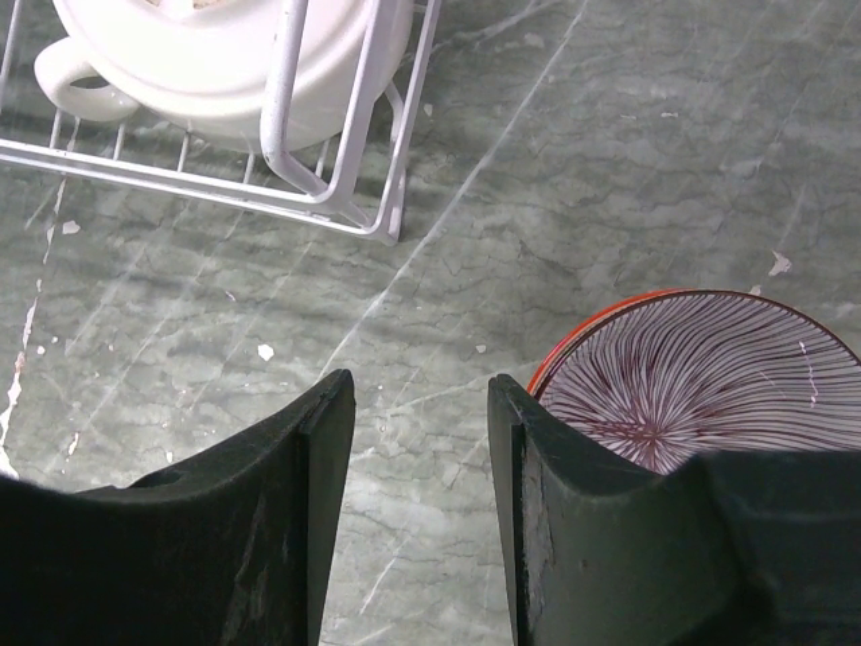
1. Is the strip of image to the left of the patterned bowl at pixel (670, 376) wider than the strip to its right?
yes
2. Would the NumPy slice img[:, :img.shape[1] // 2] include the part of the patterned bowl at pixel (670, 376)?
no
